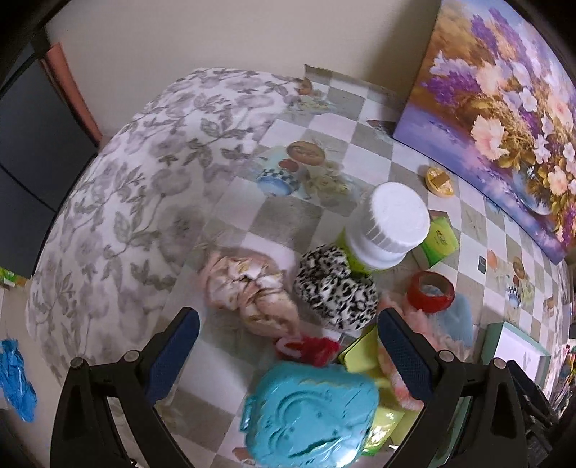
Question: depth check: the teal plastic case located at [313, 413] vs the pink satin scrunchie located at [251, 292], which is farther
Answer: the pink satin scrunchie

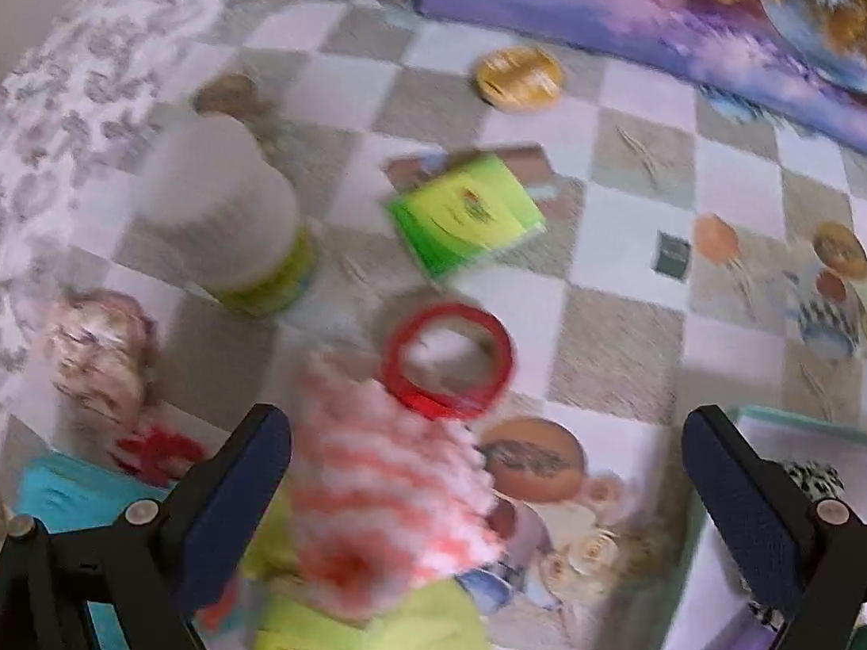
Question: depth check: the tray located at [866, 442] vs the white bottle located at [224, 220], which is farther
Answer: the tray

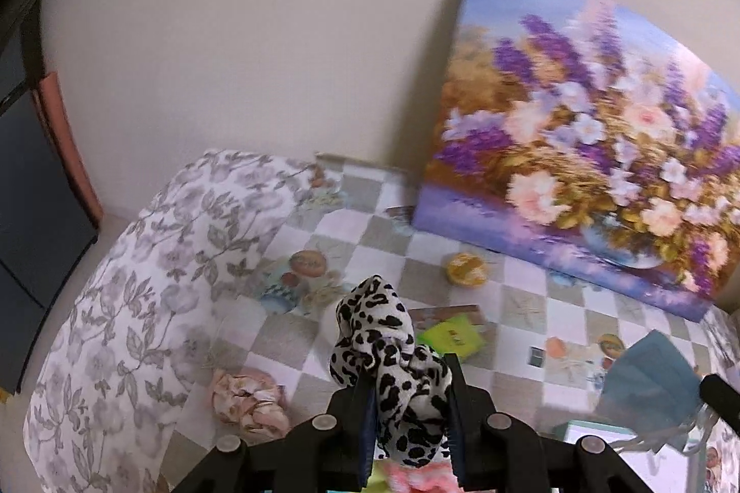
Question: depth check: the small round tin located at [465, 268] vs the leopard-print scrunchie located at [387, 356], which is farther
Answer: the small round tin

